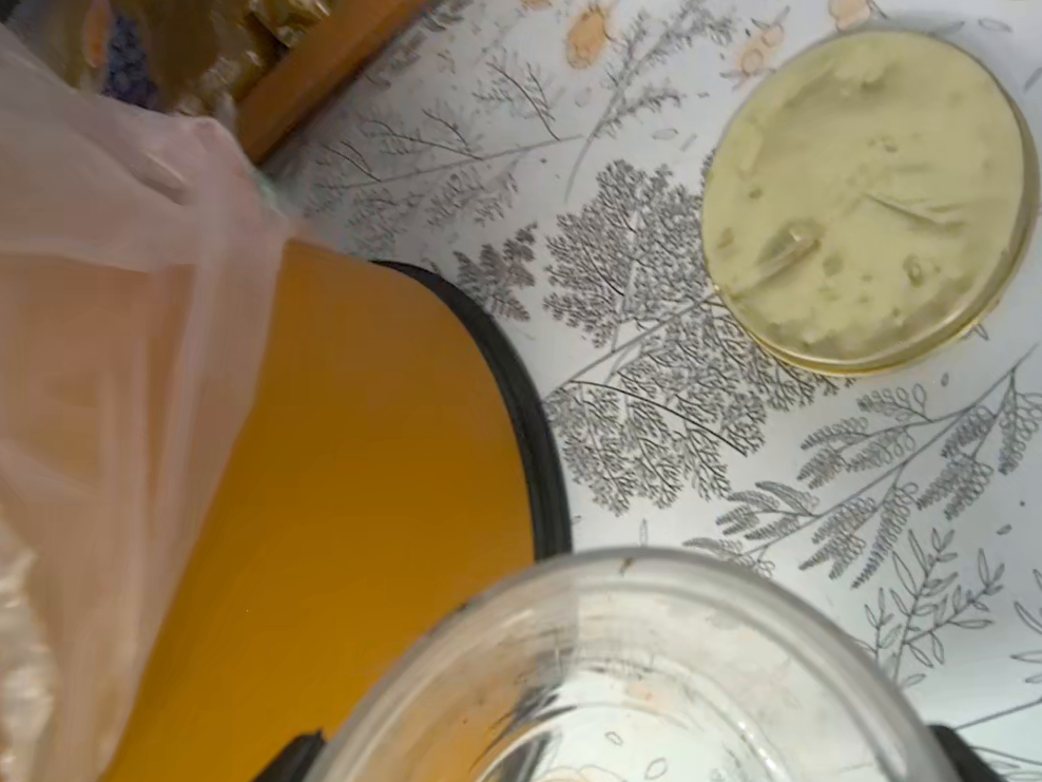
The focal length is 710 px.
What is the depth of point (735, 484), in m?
0.202
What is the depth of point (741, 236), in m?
0.198
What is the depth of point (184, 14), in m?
0.321
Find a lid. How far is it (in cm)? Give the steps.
Pixel: (873, 167)
Edge pixels: (780, 69), (957, 336)
Size in pixels = sqrt((957 - 780)^2 + (336 - 69)^2) = 320 px
Actual size ≈ 8.3 cm
Depth = focal length * actual size / size in pixels = 710 * 8.3 / 320 = 18.4 cm
